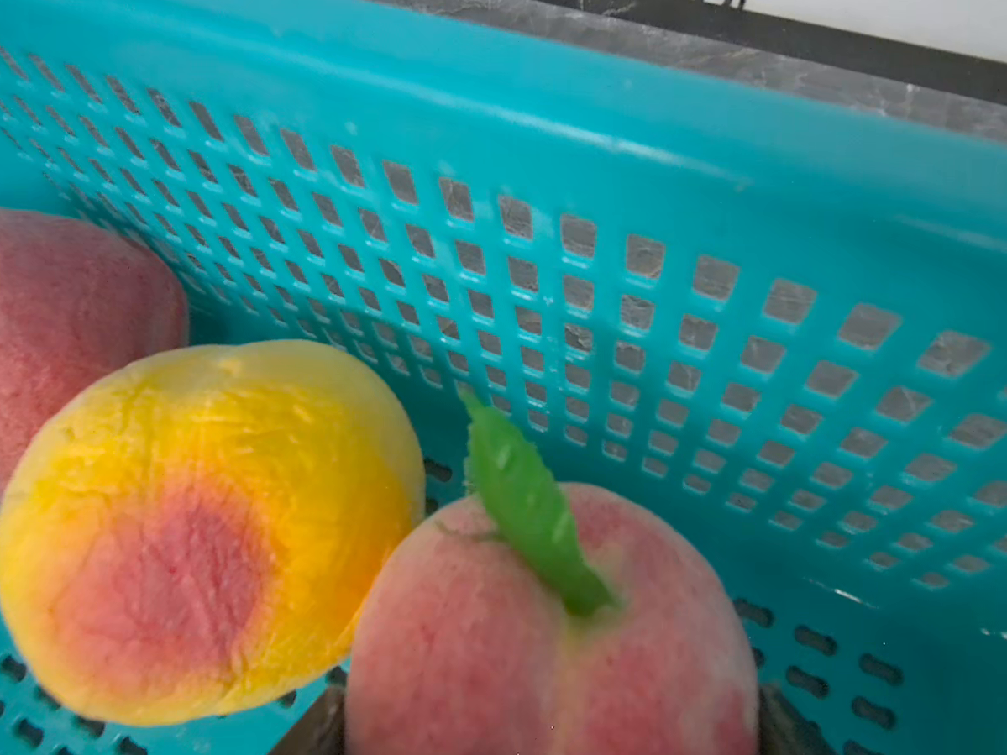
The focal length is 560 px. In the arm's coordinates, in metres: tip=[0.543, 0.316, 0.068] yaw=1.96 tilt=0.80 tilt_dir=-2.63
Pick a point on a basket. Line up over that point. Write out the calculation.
Basket: pixel (983, 387)
Where the gripper would land: (553, 659)
Error right in the image ≈ 0.062 m
Error up in the image ≈ 0.036 m
Image right, in the arm's axes = (cos(yaw), sin(yaw)) = (cos(1.96), sin(1.96)) = (-0.379, 0.925)
Image up, in the arm's axes = (-sin(yaw), cos(yaw)) = (-0.925, -0.379)
Move = error right × image right + error up × image up = 0.062 × (-0.379, 0.925) + 0.036 × (-0.925, -0.379) = (-0.057, 0.044) m
Target = tip + move = (0.543, 0.316) + (-0.057, 0.044) = (0.486, 0.360) m
Length of the move = √((-0.057)² + 0.044²) = 0.072 m
Lined up to begin with (within 0.02 m)? 0.072 ≥ 0.02, so no
